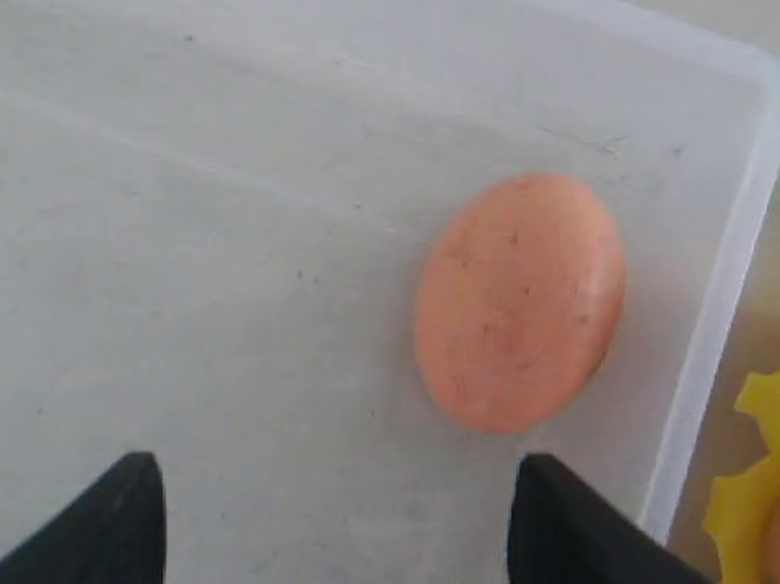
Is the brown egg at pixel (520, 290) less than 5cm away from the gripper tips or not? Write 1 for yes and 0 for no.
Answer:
0
